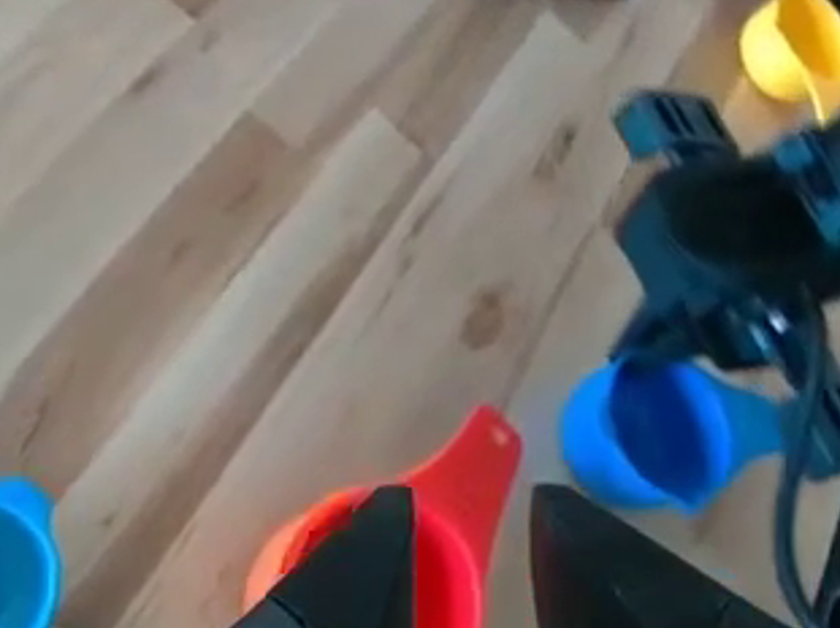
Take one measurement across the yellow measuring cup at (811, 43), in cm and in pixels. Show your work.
True size: about 7.1 cm
Endpoints: (766, 92), (838, 15)
Size in pixels = sqrt((838 - 766)^2 + (92 - 15)^2) = 105 px
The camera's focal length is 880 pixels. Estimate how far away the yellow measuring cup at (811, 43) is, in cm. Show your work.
Depth = focal length * true size / size in pixels = 880 * 7.1 / 105 = 59.5 cm
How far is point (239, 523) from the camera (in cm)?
35.8
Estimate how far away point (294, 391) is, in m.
0.38
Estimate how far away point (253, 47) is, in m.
0.42
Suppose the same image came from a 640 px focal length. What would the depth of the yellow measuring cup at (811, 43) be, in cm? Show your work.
Depth = focal length * true size / size in pixels = 640 * 7.1 / 105 = 43.3 cm
